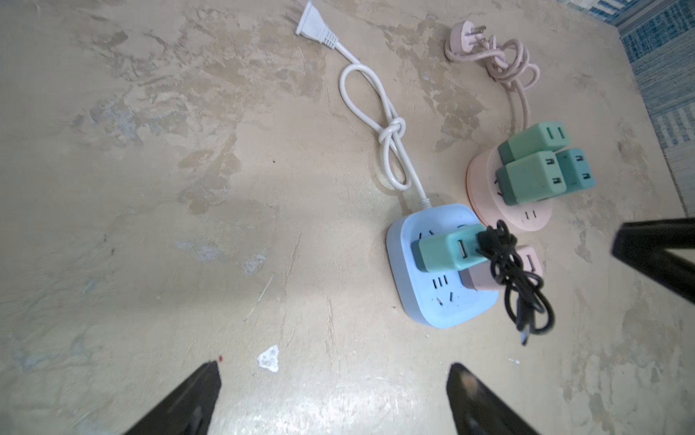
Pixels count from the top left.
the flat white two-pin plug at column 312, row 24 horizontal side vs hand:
left
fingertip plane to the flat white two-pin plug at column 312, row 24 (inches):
9.9
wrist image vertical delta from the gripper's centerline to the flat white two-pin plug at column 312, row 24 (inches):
up 5.4
